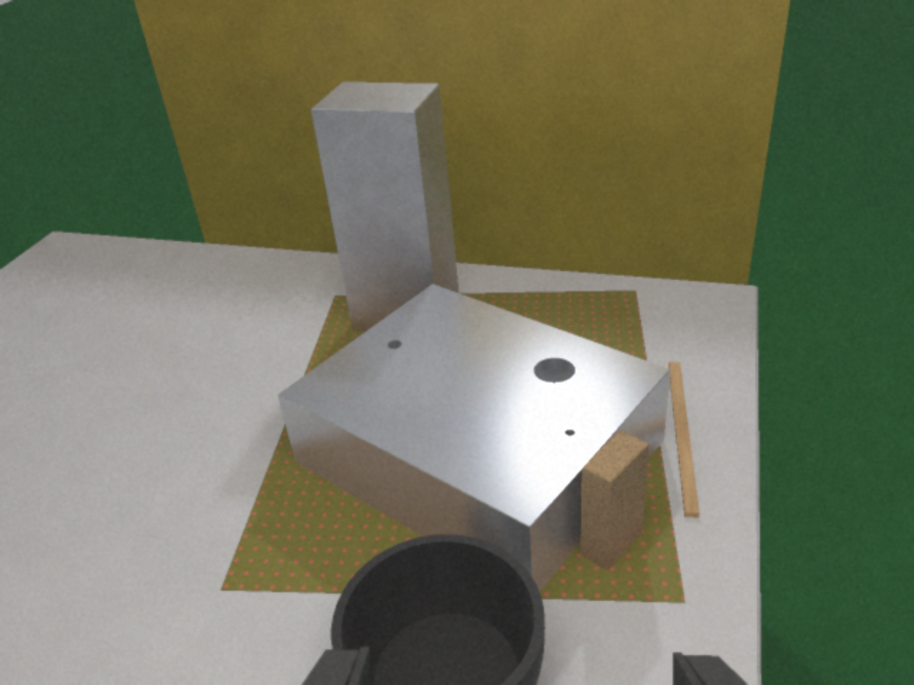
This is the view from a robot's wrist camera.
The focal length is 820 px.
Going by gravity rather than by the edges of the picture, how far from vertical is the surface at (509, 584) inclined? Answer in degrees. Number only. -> 4
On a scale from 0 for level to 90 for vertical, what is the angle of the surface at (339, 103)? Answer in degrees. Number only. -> 2
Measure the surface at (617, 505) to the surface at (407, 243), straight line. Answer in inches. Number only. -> 10.7
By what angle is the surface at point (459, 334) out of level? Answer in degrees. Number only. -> 0
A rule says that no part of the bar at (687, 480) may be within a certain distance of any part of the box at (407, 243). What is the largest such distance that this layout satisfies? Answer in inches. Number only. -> 7.2
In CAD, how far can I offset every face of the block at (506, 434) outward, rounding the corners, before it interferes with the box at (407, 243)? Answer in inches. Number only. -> 0.4
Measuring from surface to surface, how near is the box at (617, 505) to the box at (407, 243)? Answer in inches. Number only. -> 9.0
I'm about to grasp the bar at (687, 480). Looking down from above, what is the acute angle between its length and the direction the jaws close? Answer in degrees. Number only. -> 83
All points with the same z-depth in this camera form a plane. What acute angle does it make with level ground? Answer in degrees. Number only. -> 54
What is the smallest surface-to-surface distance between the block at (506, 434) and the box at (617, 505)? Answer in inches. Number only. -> 0.2
